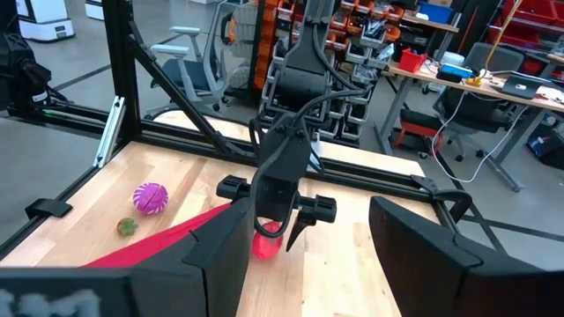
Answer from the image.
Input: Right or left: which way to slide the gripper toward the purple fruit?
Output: left
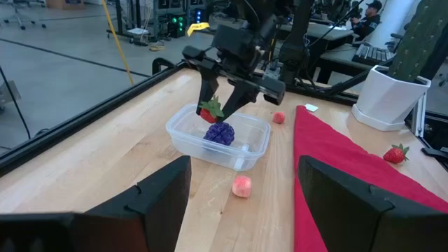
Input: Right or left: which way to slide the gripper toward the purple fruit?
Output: left
